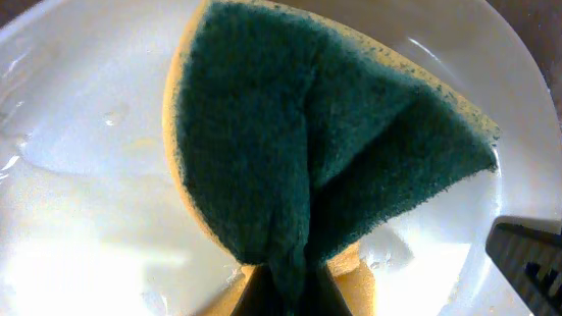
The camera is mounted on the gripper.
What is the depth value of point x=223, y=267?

About 111 millimetres

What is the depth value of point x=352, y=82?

About 85 millimetres

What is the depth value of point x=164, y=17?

About 84 millimetres

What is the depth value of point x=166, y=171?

About 96 millimetres

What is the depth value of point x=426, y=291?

About 136 millimetres

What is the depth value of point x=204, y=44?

About 82 millimetres

